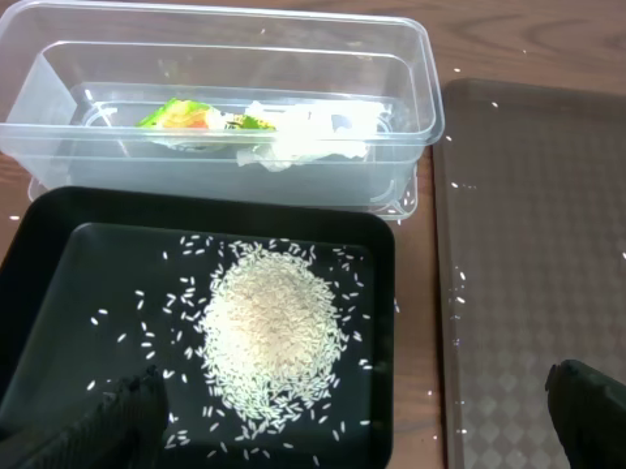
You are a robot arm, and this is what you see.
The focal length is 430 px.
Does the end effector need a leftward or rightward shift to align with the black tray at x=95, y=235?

Left

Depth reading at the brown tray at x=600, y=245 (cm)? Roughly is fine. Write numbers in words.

Thirty-eight centimetres

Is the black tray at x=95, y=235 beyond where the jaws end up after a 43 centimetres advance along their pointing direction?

No

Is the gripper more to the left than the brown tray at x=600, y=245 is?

Yes

